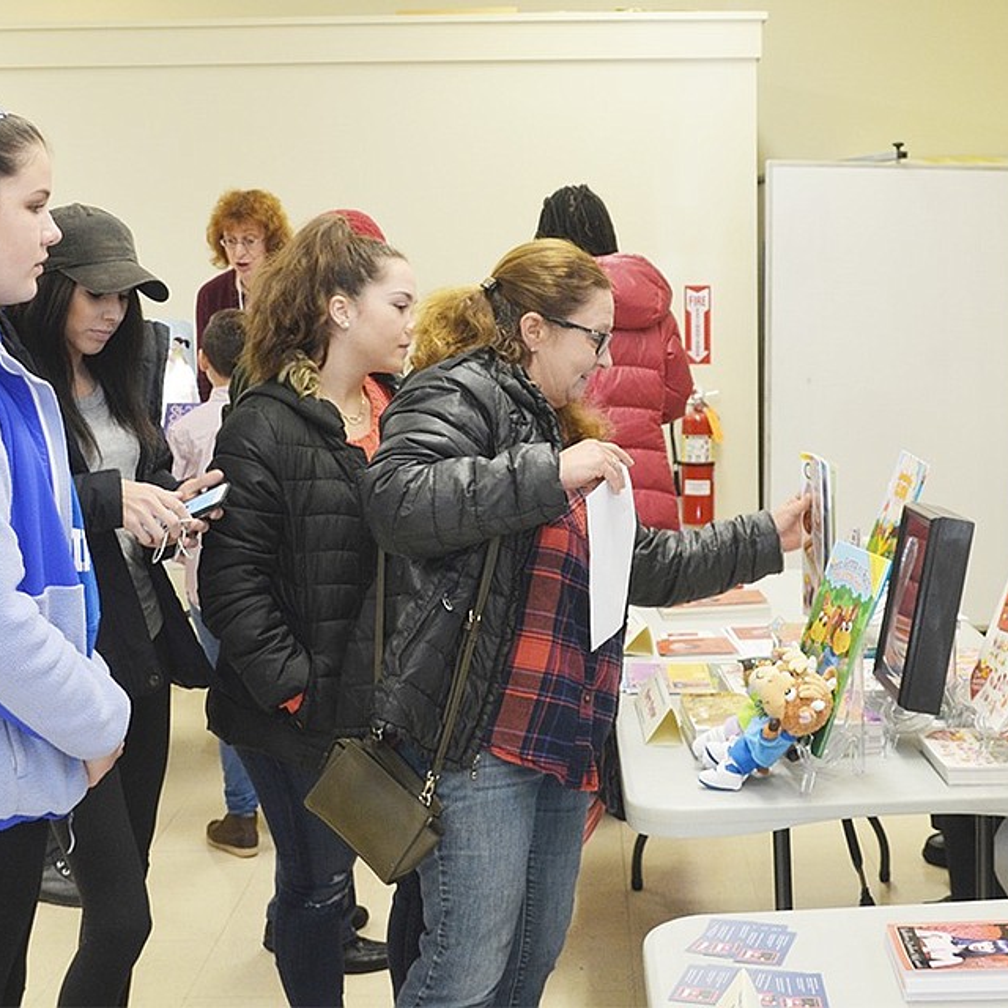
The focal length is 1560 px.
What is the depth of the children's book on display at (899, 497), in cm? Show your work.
Endpoints: (917, 457), (880, 557)
Actual span ≈ 18.0 cm
Apparent span = sqrt((917 - 880)^2 + (557 - 457)^2) = 107 px
Distance from the camera = focal length * actual span / apparent span = 1560 * 18.0 / 107 = 262.4 cm
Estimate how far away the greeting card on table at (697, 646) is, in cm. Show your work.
Endpoints: (656, 647), (736, 647)
Actual span ≈ 16.0 cm
Apparent span = 736 - 656 = 80 px
Distance from the camera = focal length * actual span / apparent span = 1560 * 16.0 / 80 = 312.0 cm
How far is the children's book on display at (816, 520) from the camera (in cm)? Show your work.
Endpoints: (809, 453), (812, 604)
Actual span ≈ 25.1 cm
Apparent span = sqrt((812 - 809)^2 + (604 - 453)^2) = 151 px
Distance from the camera = focal length * actual span / apparent span = 1560 * 25.1 / 151 = 259.3 cm
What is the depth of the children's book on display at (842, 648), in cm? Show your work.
Endpoints: (877, 554), (809, 750)
Actual span ≈ 31.2 cm
Apparent span = sqrt((877 - 809)^2 + (750 - 554)^2) = 207 px
Distance from the camera = focal length * actual span / apparent span = 1560 * 31.2 / 207 = 235.1 cm
